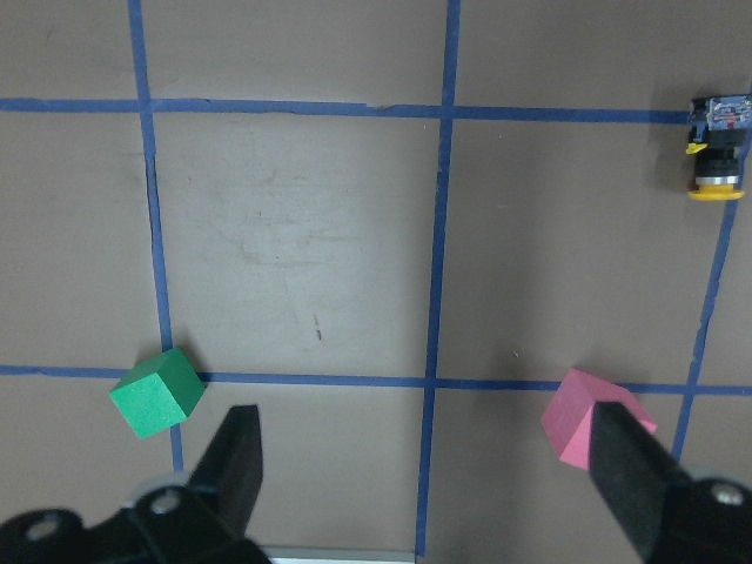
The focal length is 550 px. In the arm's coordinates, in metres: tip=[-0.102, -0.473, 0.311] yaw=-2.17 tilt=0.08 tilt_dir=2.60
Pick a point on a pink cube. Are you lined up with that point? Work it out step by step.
Pink cube: at (568, 417)
Going straight down, the gripper lands at: (405, 219)
Error right in the picture ≈ 0.137 m
Error up in the picture ≈ -0.165 m
Picture right, in the arm's axes = (cos(yaw), sin(yaw)) = (cos(-2.17), sin(-2.17)) = (-0.564, -0.826)
Picture up, in the arm's axes = (-sin(yaw), cos(yaw)) = (0.826, -0.564)
Move = error right × picture right + error up × picture up = 0.137 × (-0.564, -0.826) + (-0.165) × (0.826, -0.564) = (-0.214, -0.020) m
Target = tip + move = (-0.102, -0.473) + (-0.214, -0.020) = (-0.316, -0.493) m
Length of the move = √((-0.214)² + (-0.020)²) = 0.215 m
Lined up (within 0.02 m)? 0.215 ≥ 0.02, so no
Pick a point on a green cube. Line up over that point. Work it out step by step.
Green cube: at (158, 394)
Going straight down, the gripper lands at: (405, 219)
Error right in the picture ≈ -0.204 m
Error up in the picture ≈ -0.132 m
Picture right, in the arm's axes = (cos(yaw), sin(yaw)) = (cos(-2.17), sin(-2.17)) = (-0.564, -0.826)
Picture up, in the arm's axes = (-sin(yaw), cos(yaw)) = (0.826, -0.564)
Move = error right × picture right + error up × picture up = -0.204 × (-0.564, -0.826) + (-0.132) × (0.826, -0.564) = (0.006, 0.243) m
Target = tip + move = (-0.102, -0.473) + (0.006, 0.243) = (-0.096, -0.230) m
Length of the move = √(0.006² + 0.243²) = 0.243 m
Lined up to begin with (within 0.02 m)? 0.243 ≥ 0.02, so no
